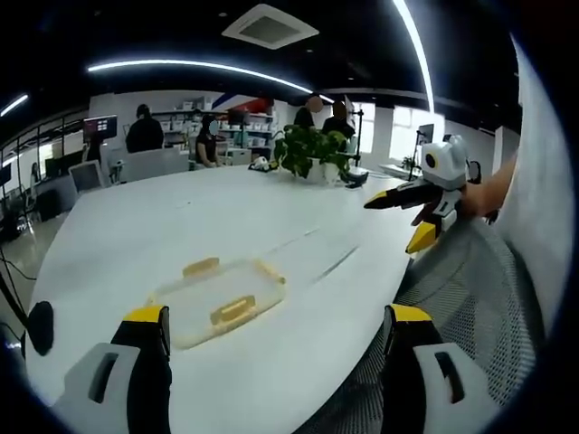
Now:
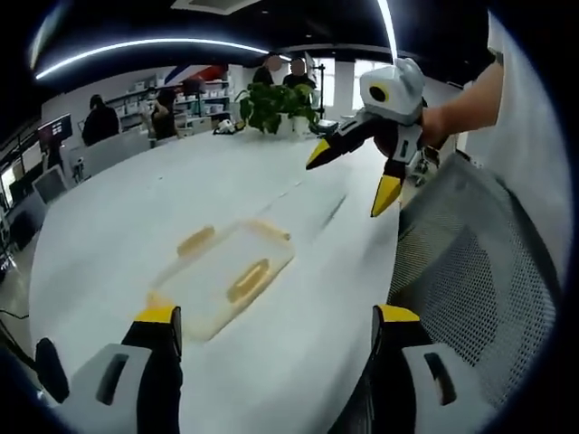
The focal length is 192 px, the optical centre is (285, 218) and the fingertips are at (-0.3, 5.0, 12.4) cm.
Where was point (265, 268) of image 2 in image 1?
[250, 304]
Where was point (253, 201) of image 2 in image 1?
[265, 241]
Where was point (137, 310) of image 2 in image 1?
[131, 308]
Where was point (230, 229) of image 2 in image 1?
[231, 265]
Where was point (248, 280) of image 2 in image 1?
[232, 310]
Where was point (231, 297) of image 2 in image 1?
[213, 320]
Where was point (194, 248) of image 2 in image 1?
[197, 273]
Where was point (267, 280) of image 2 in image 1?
[251, 314]
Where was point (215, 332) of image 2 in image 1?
[195, 344]
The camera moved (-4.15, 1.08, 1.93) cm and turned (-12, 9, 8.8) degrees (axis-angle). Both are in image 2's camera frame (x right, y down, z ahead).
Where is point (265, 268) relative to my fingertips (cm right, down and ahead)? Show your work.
Same point in image 1: (250, 304)
Lens distortion: small
With the camera's turn undone = (250, 304) rotated by (12, -9, -8.8) degrees = (232, 268)
Parallax in x = 232 − 265 = -33 px
Pixels from centre = 232 − 285 = -53 px
Depth = (focal length × move right − pixels from centre × move ahead) / parallax = (192 × (-4.15) − (-53) × 1.93) / (-33) = (-796.8 − (-102.29)) / (-33) = -694.51 / (-33) = 21.0 cm
Right of the camera ≈ -2.2 cm
Down from the camera ≈ 5.7 cm
Offset = (right, down, depth) − fingertips = (-2.2, 5.7, 21.0) − (-0.3, 5.0, 12.4) = (-1.9, 0.7, 8.6) cm
Between the fingers? no
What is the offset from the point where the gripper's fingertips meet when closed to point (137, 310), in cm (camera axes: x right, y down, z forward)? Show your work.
Same point in image 1: (131, 308)
Lens distortion: too large to triangulate
Depth ≈ 15.6 cm
Right of the camera ≈ -17.5 cm
Down from the camera ≈ 10.9 cm
Offset = (right, down, depth) − fingertips = (-17.5, 10.9, 15.6) − (-0.3, 5.0, 12.4) = (-17.2, 5.9, 3.2) cm
Between the fingers? no
